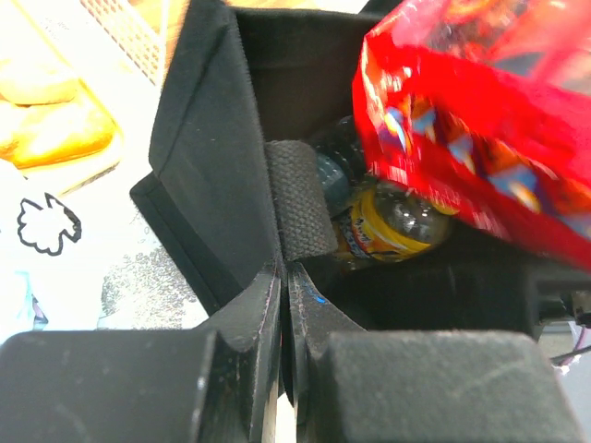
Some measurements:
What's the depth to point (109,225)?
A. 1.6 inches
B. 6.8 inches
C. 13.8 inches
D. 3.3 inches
C. 13.8 inches
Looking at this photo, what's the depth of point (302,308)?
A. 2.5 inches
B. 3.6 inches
B. 3.6 inches
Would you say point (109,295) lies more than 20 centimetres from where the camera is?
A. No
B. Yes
B. Yes
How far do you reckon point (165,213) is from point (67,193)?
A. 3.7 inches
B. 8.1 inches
A. 3.7 inches
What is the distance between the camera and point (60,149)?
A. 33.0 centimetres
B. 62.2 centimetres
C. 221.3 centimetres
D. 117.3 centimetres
A. 33.0 centimetres
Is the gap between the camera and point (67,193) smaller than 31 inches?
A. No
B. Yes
B. Yes
